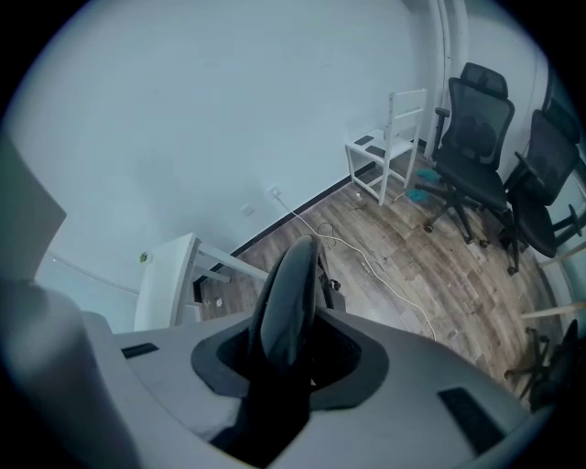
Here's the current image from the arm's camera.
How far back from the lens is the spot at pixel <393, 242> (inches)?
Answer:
Around 35.6 inches.
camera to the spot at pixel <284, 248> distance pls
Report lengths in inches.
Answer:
It's roughly 48.7 inches from the lens.
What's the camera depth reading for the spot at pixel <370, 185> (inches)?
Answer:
That's 44.3 inches.
